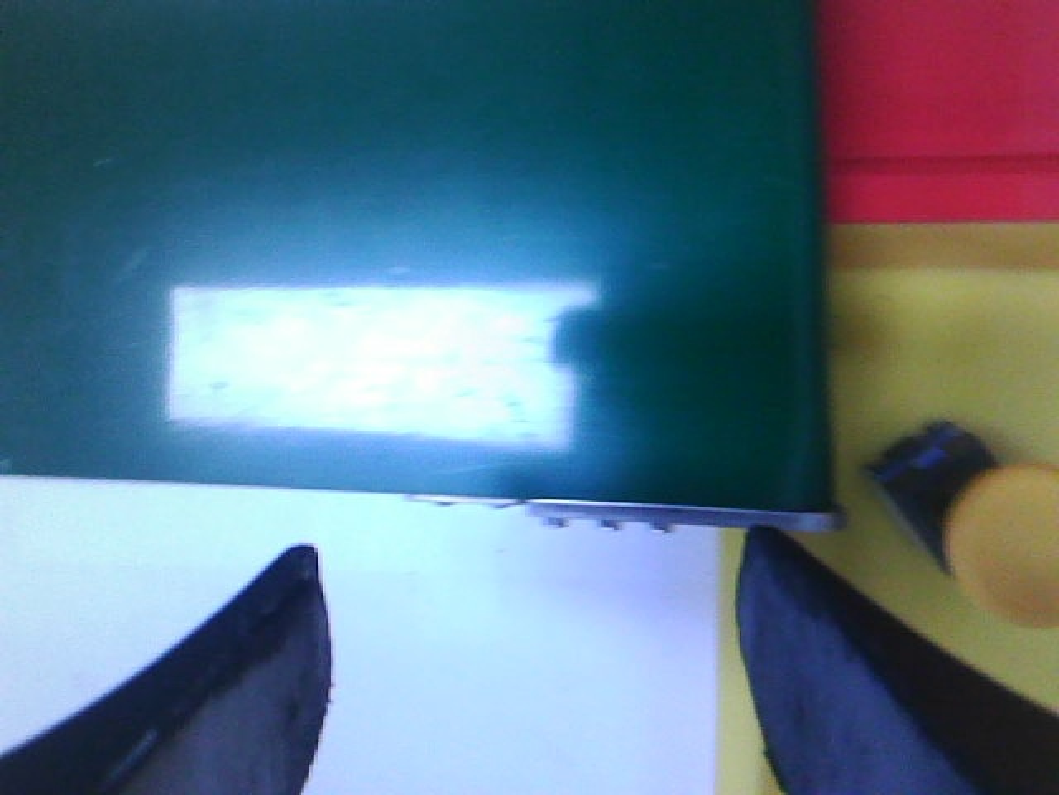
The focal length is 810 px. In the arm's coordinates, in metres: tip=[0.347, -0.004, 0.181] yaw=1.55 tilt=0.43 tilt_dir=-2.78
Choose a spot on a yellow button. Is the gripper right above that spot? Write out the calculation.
Yellow button: pixel (1001, 529)
Spot straight below the gripper: (598, 511)
Error right in the picture ~ 0.096 m
Error up in the picture ~ -0.003 m
Picture right, in the arm's axes = (cos(yaw), sin(yaw)) = (cos(1.55), sin(1.55)) = (0.021, 1.000)
Picture up, in the arm's axes = (-sin(yaw), cos(yaw)) = (-1.000, 0.021)
Move = error right * picture right + error up * picture up = 0.096 * (0.021, 1.000) + (-0.003) * (-1.000, 0.021) = (0.005, 0.096) m
Target = tip + move = (0.347, -0.004) + (0.005, 0.096) = (0.352, 0.092) m
Length of the move = sqrt(0.005**2 + 0.096**2) = 0.096 m
Lined up (within 0.02 m)? 0.096 >= 0.02, so no
